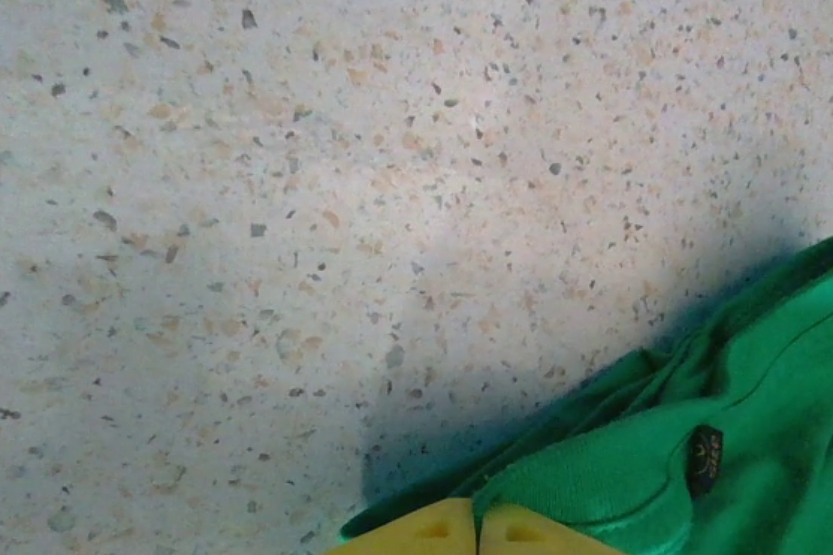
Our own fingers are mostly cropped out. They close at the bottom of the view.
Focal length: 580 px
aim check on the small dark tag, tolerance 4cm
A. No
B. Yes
A
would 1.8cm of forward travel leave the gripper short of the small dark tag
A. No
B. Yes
B
